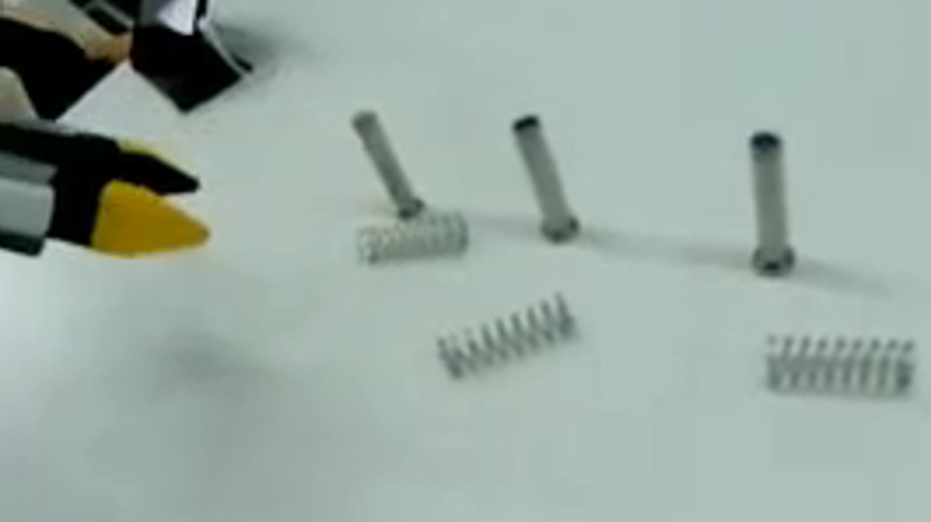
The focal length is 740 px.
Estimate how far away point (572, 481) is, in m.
0.222
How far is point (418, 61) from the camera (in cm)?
48.8
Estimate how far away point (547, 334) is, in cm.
27.1
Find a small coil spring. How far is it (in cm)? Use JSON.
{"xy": [530, 327], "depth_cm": 27.6}
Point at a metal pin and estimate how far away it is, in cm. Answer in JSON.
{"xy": [554, 204], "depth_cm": 29.7}
